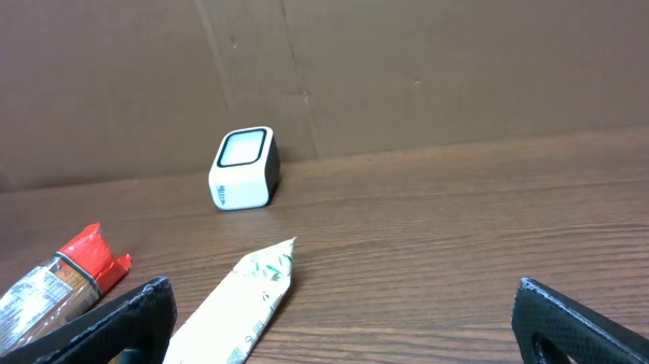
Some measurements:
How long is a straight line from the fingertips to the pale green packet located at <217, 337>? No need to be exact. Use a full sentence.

Measured at the fingertips, my distance to the pale green packet located at <217, 337> is 9 inches.

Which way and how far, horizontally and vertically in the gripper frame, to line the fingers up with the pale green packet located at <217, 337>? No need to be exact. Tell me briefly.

Move the gripper 4 inches left and 7 inches down.

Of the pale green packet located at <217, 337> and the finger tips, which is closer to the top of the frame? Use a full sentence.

The finger tips are nearer the top of the frame than the pale green packet located at <217, 337>.

